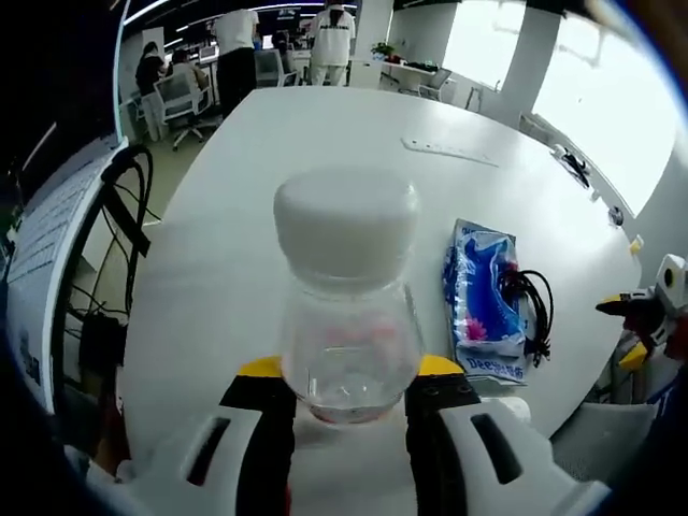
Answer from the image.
Which one is closer to the lens, pixel (504,109) or pixel (204,233), in this image?
Options: pixel (204,233) | pixel (504,109)
-> pixel (204,233)
What's the camera's distance to pixel (384,123)?
Options: 518 millimeters | 1105 millimeters | 242 millimeters | 113 millimeters
-> 518 millimeters
Which object has the greater depth, pixel (368,134) or pixel (271,326)?
Options: pixel (271,326) | pixel (368,134)
-> pixel (368,134)
Which one is more distant from the lens: pixel (530,255) or pixel (328,407)?
Options: pixel (530,255) | pixel (328,407)
-> pixel (530,255)
Checking: how far is pixel (530,255) from pixel (204,233)?
Options: 117 millimeters | 57 millimeters | 499 millimeters | 242 millimeters
-> 499 millimeters
So how far is pixel (271,326) from pixel (368,134)?
Options: 440 millimeters | 42 millimeters | 201 millimeters | 92 millimeters
-> 440 millimeters
